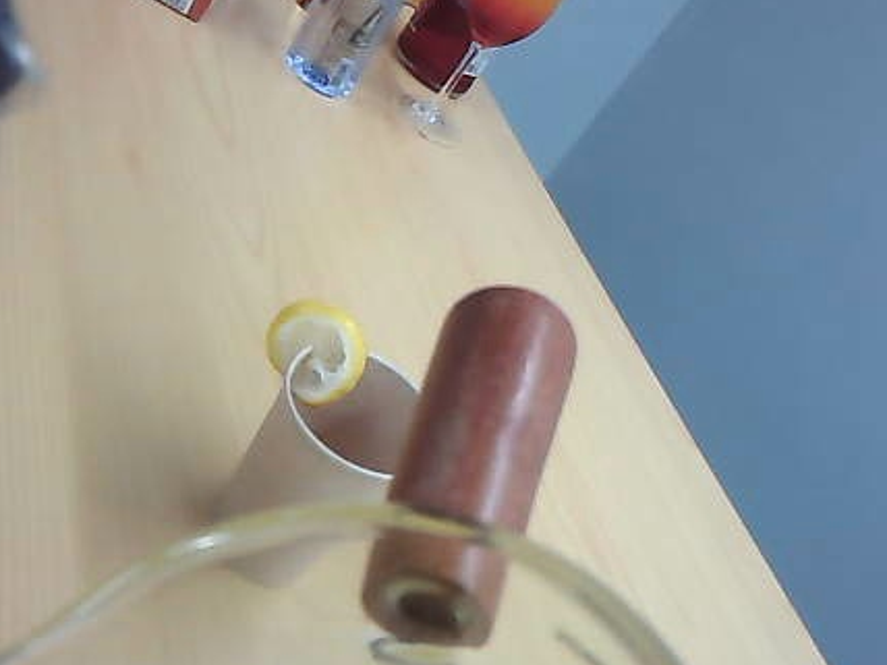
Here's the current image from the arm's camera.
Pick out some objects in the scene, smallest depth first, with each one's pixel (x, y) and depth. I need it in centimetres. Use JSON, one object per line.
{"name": "lemon slice", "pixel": [334, 363], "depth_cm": 39.6}
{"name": "white cup", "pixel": [347, 448], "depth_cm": 43.6}

